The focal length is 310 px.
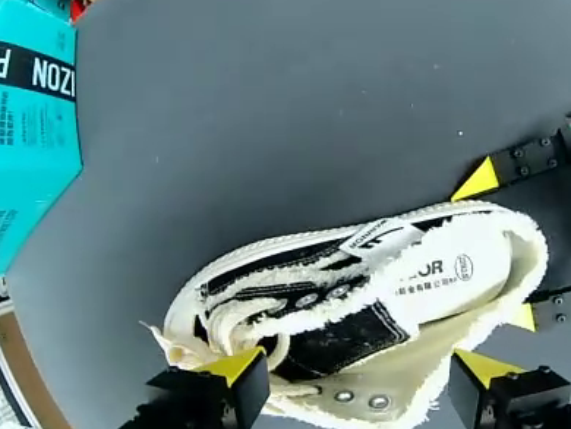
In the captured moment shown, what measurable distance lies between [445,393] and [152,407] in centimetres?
21.8

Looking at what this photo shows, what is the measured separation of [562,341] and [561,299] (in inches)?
3.41

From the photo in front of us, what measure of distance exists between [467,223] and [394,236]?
39mm

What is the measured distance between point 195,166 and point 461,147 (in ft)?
0.65

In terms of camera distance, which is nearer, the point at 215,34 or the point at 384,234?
the point at 384,234

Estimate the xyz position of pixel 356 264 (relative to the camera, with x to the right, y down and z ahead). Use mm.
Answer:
(33, 23, 141)

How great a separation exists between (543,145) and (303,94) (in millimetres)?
165

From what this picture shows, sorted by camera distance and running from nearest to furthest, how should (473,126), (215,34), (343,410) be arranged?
1. (343,410)
2. (473,126)
3. (215,34)

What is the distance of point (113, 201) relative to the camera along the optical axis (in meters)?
0.27

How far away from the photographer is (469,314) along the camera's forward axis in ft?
0.49

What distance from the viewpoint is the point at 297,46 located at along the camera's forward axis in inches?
8.40

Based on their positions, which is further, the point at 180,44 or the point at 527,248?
the point at 180,44

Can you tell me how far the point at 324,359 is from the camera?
0.463ft

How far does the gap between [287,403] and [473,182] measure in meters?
0.17

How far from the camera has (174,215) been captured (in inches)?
9.67

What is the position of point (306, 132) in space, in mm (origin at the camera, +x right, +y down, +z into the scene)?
(13, -57, 212)

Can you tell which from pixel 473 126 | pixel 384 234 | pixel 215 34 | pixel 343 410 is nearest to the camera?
pixel 343 410

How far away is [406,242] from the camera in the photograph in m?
0.14

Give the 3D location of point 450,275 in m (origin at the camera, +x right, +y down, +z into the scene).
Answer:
(0.094, 0.035, 0.158)

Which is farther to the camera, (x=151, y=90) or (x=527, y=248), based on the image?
(x=151, y=90)

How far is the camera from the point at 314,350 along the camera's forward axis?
139 millimetres

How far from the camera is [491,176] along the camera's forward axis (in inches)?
6.30

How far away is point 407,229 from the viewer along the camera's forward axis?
0.15 metres
